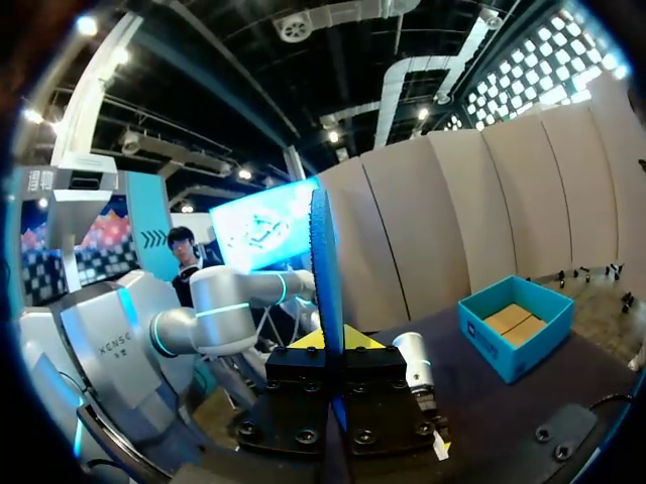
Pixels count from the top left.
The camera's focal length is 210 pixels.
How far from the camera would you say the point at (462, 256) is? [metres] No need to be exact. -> 1.7 m
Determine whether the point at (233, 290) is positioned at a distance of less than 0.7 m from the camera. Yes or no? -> Yes
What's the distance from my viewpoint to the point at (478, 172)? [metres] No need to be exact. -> 1.7 m
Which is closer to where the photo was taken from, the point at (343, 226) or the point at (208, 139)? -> The point at (343, 226)
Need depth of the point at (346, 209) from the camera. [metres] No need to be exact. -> 2.0 m
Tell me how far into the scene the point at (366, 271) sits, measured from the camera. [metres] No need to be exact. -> 2.0 m
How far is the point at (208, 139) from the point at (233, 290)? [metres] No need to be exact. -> 5.1 m
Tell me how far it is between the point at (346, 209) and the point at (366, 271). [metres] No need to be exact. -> 0.6 m
